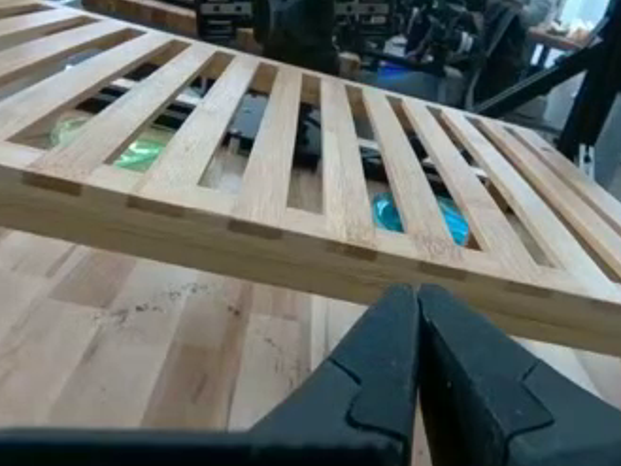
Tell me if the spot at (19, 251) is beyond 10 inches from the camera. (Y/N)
Y
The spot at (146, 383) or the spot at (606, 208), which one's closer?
The spot at (606, 208) is closer.
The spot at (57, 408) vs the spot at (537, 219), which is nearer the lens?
The spot at (537, 219) is closer.
